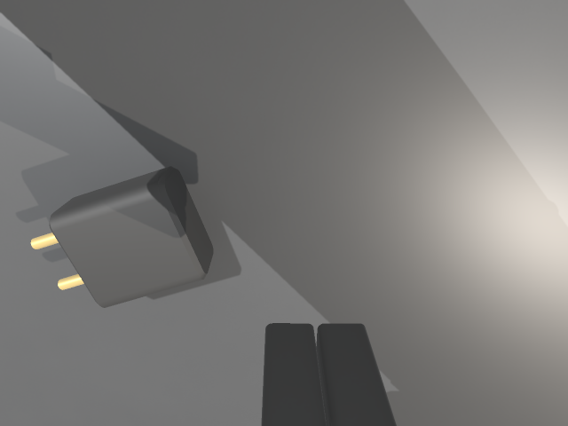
The distance between the lens and the spot at (289, 265) is 166 mm.
Between the spot at (11, 263) and the charger @ (131, 238), the greater distance from the camera belongs to the spot at (11, 263).
The camera sees the spot at (323, 285) at a depth of 170 mm.
The range from the camera to the spot at (217, 126) is 142 mm.
Going straight from the charger @ (131, 238) to the spot at (11, 263) covers 70 mm.
Out of the spot at (161, 210) and the spot at (5, 192), closest to the camera is the spot at (161, 210).
